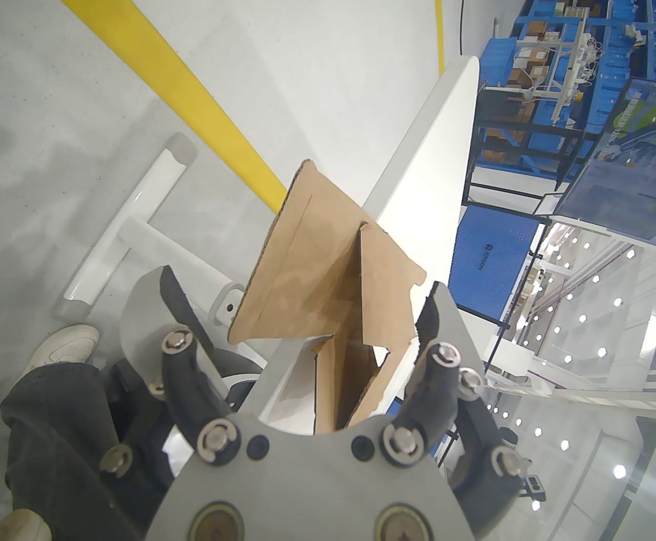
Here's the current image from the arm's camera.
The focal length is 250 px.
Is point (296,358) more remote from the camera than the carton @ (313,255)? True or false?
Answer: True
Distance of point (525,190) from the lens, in m?
Answer: 2.77
Which lies at the greater depth: point (98,338) or point (560,396)?
Answer: point (560,396)
Point (410,36) is less than 2 m from camera, true? True or false?
Answer: True
Please report the distance between the lens and point (553,434). Measure in m.
Answer: 4.68
